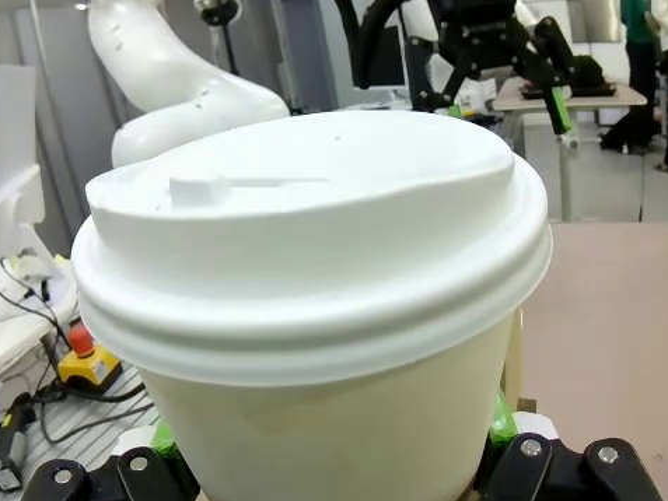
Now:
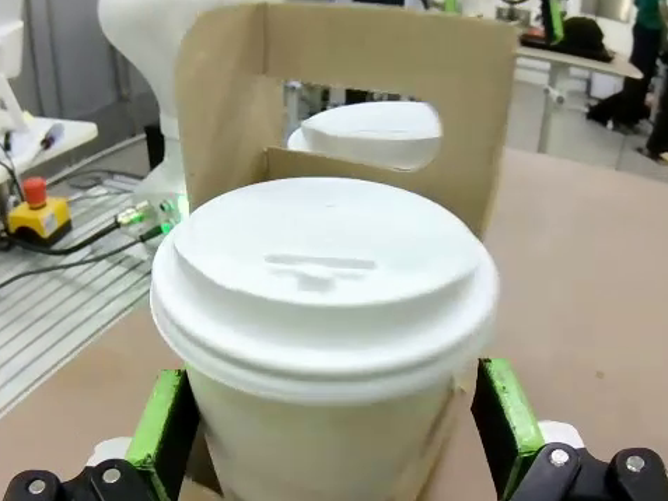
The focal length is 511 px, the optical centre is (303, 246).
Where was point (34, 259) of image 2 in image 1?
[90, 407]
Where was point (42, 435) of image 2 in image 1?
out of view
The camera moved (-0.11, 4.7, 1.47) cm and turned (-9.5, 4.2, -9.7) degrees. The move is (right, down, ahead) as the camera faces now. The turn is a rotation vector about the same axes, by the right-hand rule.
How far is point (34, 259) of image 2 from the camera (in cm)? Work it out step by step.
Same point in image 1: (90, 407)
Lens distortion: too large to triangulate
Depth ≈ 71.5 cm
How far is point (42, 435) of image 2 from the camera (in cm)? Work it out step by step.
Same point in image 1: out of view, so can't triangulate
Depth ≈ 27.0 cm
